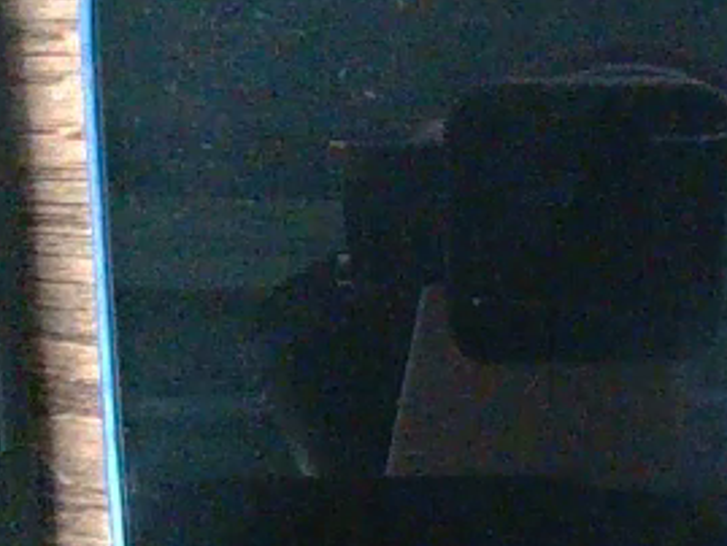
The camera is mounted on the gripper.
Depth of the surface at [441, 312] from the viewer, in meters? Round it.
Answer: 0.08 meters from the camera.
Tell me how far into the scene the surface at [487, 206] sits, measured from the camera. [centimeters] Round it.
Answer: Maybe 8 centimeters.
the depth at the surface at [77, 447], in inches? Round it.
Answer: Around 6 inches.
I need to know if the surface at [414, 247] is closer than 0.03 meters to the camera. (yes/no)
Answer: No
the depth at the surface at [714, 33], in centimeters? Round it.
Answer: 8 centimeters or so.
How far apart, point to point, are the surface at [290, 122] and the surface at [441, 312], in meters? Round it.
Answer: Close to 0.02 meters.
